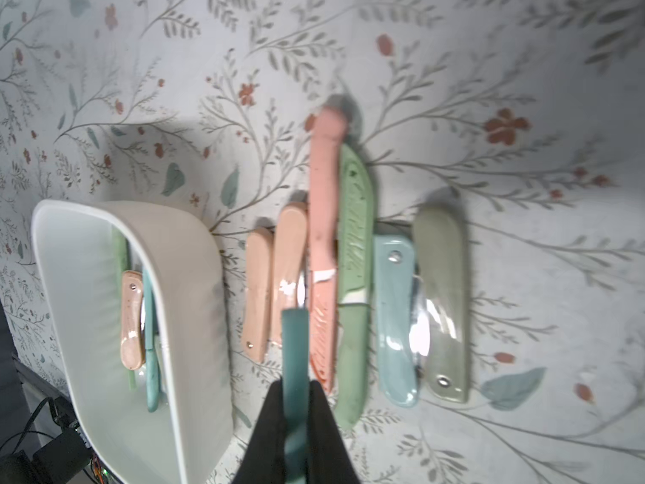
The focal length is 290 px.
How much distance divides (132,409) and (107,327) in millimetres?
87

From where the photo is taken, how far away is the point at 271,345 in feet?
0.723

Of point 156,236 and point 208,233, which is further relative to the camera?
point 208,233

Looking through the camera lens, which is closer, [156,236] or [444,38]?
[444,38]

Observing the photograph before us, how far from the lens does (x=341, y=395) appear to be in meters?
0.197

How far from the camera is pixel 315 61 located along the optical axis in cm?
15.3

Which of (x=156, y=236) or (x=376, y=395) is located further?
(x=376, y=395)

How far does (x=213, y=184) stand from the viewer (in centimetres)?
20.5

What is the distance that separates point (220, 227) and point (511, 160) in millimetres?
181

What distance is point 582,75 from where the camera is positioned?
11.5cm

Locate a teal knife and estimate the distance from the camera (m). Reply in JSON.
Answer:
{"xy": [295, 346], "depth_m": 0.082}

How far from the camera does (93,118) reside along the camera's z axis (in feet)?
0.811

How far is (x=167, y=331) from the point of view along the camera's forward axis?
6.44 inches

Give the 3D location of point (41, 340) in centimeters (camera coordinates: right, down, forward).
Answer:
(-48.0, 15.7, 45.2)

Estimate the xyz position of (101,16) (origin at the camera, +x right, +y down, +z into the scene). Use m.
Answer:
(-0.178, -0.170, 0.211)

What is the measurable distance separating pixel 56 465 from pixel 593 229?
648 millimetres

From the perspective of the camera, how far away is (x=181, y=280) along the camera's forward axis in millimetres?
172

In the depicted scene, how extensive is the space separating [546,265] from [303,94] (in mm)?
143
